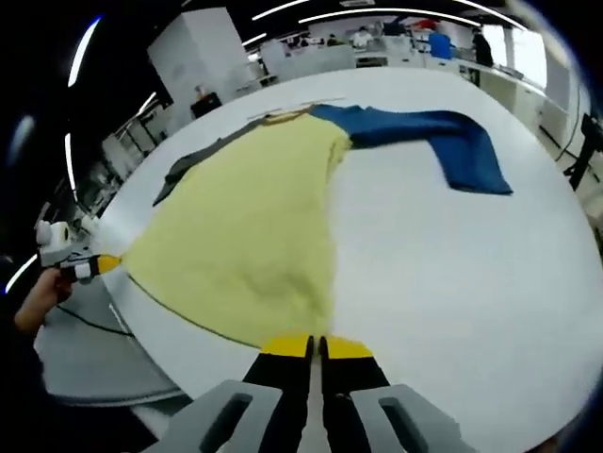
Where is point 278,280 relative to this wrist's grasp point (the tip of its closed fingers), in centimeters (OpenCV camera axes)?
(-3.6, -2.7, 1.9)

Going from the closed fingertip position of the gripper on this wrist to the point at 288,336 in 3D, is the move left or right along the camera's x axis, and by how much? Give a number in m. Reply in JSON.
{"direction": "left", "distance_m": 0.024}

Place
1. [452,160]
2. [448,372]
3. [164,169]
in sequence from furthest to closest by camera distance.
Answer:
[164,169], [452,160], [448,372]

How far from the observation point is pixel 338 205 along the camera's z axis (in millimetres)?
176

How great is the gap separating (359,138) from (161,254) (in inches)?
12.20

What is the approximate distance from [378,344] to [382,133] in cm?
24.1

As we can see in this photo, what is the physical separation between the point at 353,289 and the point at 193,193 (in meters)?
0.29

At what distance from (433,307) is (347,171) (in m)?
0.16

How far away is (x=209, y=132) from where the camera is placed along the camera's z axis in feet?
1.85

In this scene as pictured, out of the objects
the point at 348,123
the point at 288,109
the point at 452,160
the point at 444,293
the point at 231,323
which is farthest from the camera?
the point at 288,109

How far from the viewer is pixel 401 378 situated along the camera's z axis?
0.09m

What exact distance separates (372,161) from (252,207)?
0.14 meters

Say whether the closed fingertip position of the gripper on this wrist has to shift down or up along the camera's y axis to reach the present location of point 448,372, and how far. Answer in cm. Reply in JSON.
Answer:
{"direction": "down", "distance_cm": 2.1}

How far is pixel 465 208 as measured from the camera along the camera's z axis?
0.448 ft

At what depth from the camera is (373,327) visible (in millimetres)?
112

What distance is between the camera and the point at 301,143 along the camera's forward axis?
255 mm

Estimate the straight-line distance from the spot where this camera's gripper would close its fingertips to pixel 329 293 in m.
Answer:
0.02

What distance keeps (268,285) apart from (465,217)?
0.567 feet

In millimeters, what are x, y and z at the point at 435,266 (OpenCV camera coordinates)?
(86, 17, 120)

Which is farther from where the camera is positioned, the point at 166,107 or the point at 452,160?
the point at 166,107

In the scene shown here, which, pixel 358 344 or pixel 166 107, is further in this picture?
pixel 166 107

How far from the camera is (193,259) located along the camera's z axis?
0.19 m

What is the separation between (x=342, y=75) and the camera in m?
0.61

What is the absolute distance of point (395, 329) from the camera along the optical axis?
0.351 ft

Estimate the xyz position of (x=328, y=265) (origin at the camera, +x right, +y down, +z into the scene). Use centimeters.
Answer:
(1.2, 1.7, 14.3)

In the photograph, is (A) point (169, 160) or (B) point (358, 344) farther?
(A) point (169, 160)

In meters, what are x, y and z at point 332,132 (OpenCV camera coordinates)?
(0.029, -0.157, 0.254)
